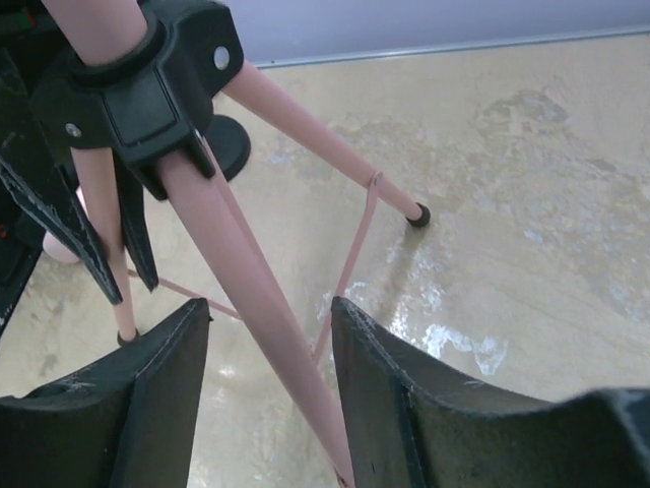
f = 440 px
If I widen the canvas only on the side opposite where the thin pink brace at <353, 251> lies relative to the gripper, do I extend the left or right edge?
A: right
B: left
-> B
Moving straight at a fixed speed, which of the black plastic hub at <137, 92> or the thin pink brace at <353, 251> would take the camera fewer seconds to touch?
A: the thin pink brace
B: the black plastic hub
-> B
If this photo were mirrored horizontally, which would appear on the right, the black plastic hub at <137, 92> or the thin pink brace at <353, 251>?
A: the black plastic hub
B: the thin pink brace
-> A
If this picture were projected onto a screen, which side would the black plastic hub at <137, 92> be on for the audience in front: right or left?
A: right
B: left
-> B
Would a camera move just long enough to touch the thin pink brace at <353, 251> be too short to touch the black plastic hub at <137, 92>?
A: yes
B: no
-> B
